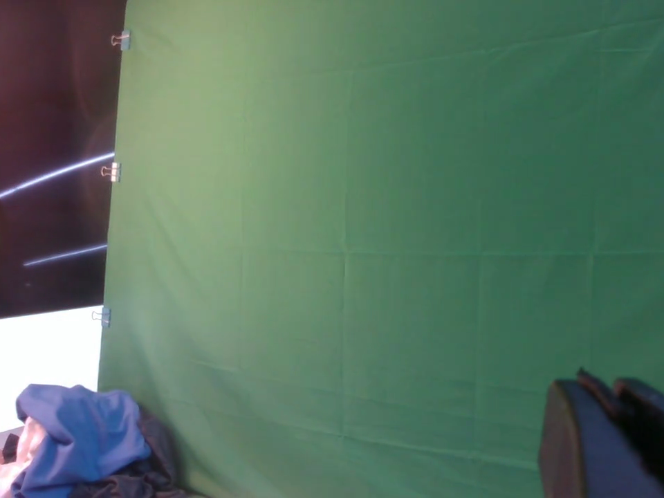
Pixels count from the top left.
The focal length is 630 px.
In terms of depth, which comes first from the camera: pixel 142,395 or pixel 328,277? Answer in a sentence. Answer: Pretty sure it's pixel 328,277.
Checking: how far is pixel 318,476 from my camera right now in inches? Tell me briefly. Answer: Estimated at 36.1 inches.
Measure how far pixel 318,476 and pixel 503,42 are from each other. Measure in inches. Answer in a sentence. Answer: I get 25.6 inches.
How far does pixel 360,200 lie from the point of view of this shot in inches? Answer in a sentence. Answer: I'd estimate 35.0 inches.
